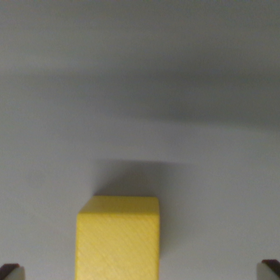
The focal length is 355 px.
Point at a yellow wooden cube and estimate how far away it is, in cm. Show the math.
Location: (117, 238)
Edge pixels: (76, 238), (159, 238)
Span in the image = 159 - 76 = 83 px
True span: about 4.3 cm
Distance from the camera = focal length * true span / span in the image = 355 * 4.3 / 83 = 18.4 cm
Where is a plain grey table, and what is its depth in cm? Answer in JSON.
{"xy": [140, 87], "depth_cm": 22.0}
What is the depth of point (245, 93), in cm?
21.9
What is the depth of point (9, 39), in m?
0.22
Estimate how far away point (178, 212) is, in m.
0.23
